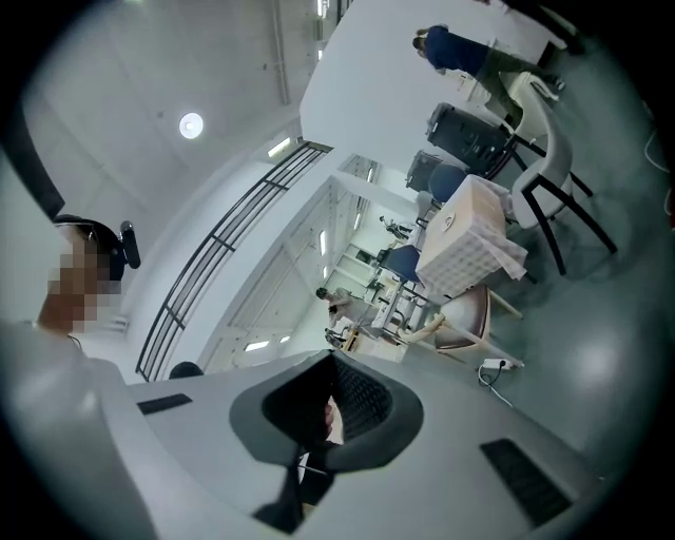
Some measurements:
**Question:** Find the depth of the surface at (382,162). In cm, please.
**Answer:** 282.7 centimetres

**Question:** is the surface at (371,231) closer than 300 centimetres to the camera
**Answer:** no

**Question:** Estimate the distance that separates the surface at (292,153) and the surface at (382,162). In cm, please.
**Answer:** 207.7 centimetres

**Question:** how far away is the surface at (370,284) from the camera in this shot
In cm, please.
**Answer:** 617.5 centimetres

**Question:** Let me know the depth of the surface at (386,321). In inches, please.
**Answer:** 77.0 inches

